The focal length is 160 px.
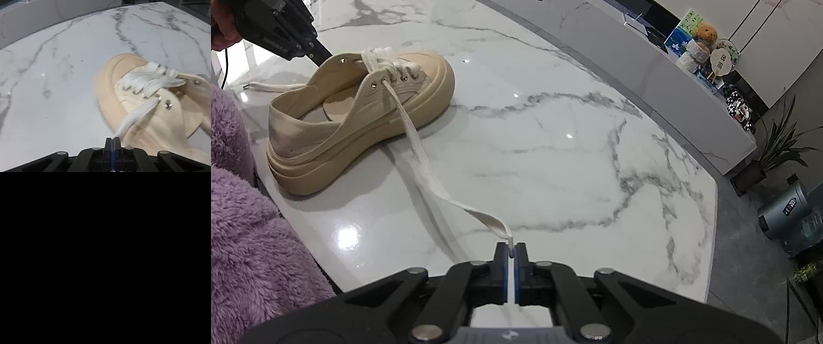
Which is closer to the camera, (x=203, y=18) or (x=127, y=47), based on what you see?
(x=127, y=47)

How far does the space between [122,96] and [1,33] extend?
141.8cm

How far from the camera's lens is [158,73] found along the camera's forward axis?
184 millimetres

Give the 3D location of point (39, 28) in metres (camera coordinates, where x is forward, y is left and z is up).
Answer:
(1.356, 0.624, 0.556)

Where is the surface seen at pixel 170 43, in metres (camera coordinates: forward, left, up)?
(0.391, -0.171, 0.117)

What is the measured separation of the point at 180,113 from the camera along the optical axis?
142 mm

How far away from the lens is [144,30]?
0.433m

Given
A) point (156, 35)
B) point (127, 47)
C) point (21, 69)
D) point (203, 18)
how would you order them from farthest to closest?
point (203, 18) → point (156, 35) → point (127, 47) → point (21, 69)

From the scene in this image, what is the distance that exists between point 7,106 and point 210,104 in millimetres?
331

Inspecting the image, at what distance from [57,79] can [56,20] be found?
1336mm

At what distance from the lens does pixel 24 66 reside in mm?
342

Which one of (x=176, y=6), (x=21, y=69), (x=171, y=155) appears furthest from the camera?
(x=176, y=6)

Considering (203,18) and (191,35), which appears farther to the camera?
(203,18)

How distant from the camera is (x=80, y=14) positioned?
1527 millimetres

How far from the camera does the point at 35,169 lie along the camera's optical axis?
7.1 cm

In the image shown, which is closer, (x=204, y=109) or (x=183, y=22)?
(x=204, y=109)

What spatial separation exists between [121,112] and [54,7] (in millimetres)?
1454

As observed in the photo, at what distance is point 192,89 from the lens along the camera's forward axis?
17.6cm

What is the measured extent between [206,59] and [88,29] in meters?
0.332

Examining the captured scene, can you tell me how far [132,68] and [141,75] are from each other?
1.59 inches

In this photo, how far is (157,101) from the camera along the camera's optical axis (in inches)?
6.18

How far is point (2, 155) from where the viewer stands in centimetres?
19.7

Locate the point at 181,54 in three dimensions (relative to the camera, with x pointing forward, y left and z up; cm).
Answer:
(35.5, -18.3, 8.0)
